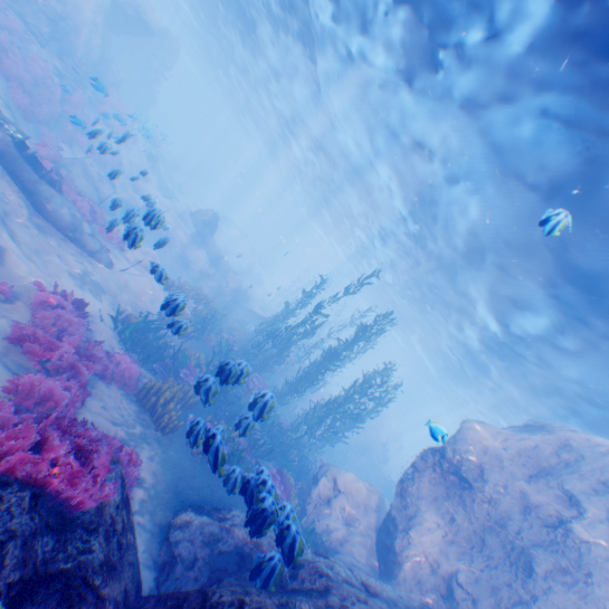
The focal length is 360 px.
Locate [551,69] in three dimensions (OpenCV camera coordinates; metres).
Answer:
(5.56, -5.30, 7.67)

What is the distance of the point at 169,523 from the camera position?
6670mm

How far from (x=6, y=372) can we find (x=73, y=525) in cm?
382

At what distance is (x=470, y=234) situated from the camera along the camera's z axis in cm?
1540

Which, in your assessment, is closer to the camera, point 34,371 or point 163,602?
point 163,602

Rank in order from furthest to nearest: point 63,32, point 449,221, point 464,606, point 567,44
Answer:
1. point 63,32
2. point 449,221
3. point 464,606
4. point 567,44

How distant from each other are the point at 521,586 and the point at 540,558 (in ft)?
2.83

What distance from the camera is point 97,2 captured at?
2109 centimetres

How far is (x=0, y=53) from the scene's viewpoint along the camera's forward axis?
13446 mm

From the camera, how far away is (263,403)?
762 cm

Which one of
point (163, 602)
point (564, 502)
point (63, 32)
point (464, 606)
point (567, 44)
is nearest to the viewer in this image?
point (163, 602)

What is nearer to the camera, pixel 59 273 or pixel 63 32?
pixel 59 273

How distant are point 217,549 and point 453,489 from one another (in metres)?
7.77

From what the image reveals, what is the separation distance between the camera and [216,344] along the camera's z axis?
50.5 feet

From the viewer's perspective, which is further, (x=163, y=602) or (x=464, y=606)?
(x=464, y=606)

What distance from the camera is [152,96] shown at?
1403 inches

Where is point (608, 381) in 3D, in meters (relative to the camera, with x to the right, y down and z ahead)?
(11.70, 2.92, 13.67)

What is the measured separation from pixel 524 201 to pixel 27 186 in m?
15.7

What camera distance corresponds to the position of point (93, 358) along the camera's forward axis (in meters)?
7.86

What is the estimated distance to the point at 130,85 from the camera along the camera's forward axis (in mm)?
33637

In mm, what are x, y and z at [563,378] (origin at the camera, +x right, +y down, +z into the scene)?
(12108, 3388, 16611)

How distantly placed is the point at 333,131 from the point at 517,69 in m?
14.7

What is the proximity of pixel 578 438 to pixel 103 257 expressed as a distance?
17372 mm
